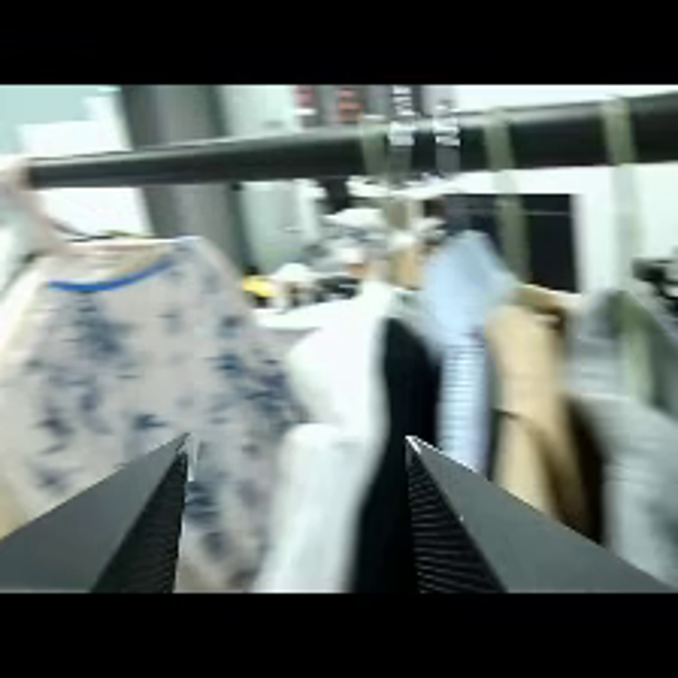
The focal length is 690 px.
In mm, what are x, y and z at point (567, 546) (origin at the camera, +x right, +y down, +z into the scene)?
(47, 29, 118)

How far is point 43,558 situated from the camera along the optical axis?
104mm

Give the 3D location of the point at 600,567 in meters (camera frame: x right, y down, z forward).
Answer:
(0.049, 0.030, 0.111)

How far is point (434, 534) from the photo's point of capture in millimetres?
145

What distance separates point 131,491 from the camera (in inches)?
5.11

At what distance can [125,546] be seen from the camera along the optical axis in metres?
0.118

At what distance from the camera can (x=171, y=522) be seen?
0.149 meters

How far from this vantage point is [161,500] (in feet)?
0.453

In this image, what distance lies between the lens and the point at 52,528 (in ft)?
0.372

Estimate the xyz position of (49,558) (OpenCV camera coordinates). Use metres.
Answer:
(-0.036, 0.027, 0.104)

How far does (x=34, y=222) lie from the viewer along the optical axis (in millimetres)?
760

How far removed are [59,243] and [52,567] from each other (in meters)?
0.718

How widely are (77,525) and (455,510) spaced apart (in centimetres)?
6.9

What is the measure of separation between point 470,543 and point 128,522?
6.1 centimetres

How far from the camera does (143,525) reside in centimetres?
12.8
